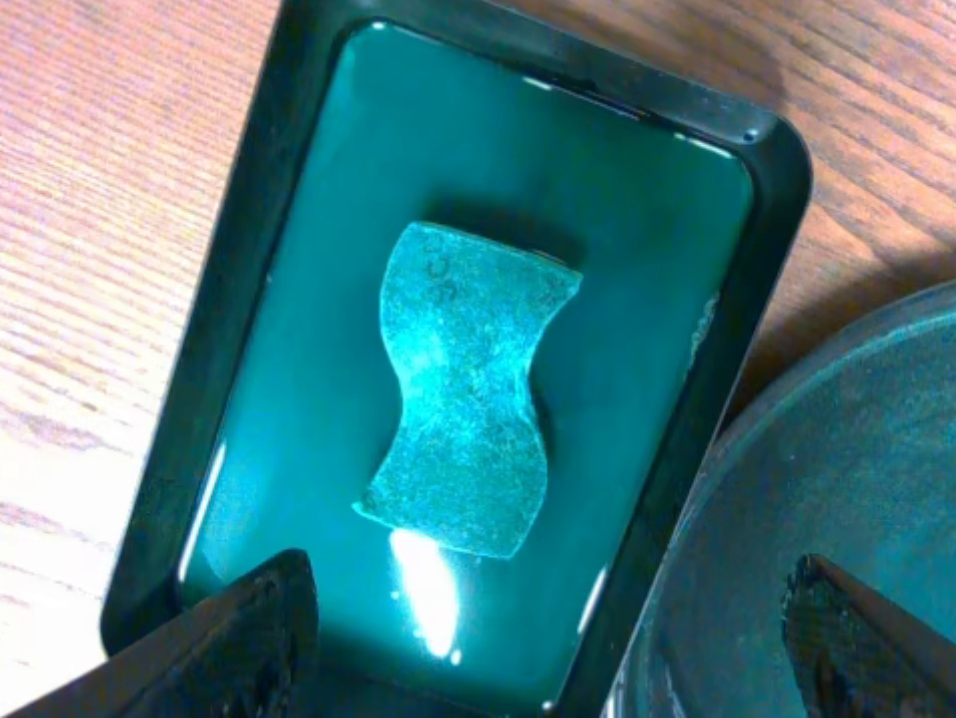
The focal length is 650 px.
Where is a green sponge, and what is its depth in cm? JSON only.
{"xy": [478, 293], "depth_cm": 23.1}
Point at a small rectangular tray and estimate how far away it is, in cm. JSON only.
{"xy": [309, 59], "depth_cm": 23.8}
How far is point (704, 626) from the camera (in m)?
0.277
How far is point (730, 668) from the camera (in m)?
0.280
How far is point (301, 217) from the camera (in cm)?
25.5
